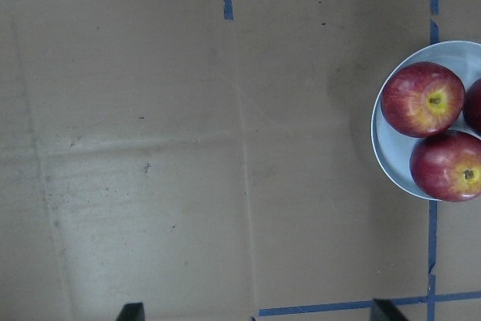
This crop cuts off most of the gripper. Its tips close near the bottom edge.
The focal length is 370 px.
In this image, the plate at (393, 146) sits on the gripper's right.
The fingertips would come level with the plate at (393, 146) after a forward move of 295 mm.
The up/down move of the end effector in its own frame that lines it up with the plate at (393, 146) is 62 mm up.
